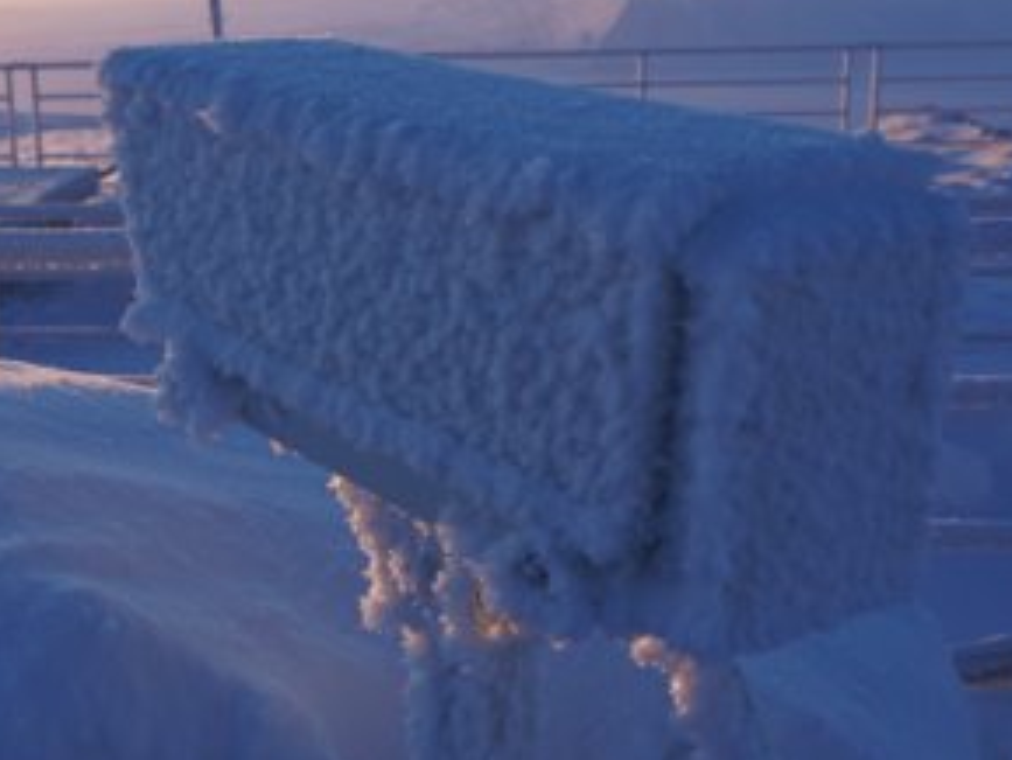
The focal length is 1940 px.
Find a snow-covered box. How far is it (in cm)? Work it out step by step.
Position in the image: (555, 323)
Edge pixels: (120, 155), (926, 471)
Size in the image = √((926 − 120)² + (471 − 155)²) = 866 px
True size ≈ 66.8 cm
Depth = focal length × true size ÷ size in the image = 1940 × 66.8 ÷ 866 = 149.6 cm
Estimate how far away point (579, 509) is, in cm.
147.4
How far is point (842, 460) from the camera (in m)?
1.476
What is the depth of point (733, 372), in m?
1.386
